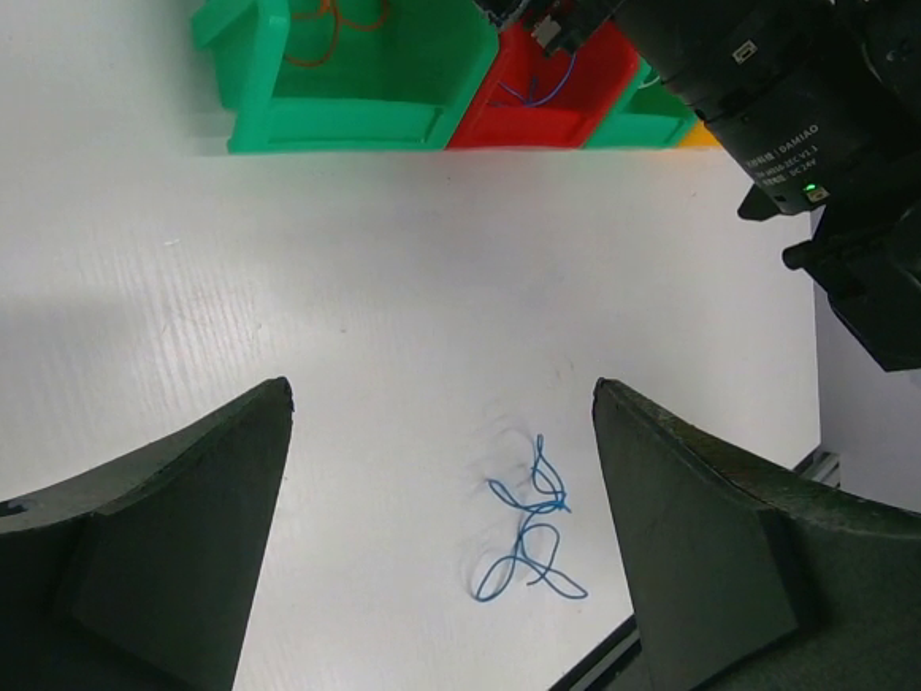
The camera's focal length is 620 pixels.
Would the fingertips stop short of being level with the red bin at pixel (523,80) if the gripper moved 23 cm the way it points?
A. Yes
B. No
A.
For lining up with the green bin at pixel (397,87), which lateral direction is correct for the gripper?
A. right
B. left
B.
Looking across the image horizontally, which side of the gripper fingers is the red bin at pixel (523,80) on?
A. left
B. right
B.
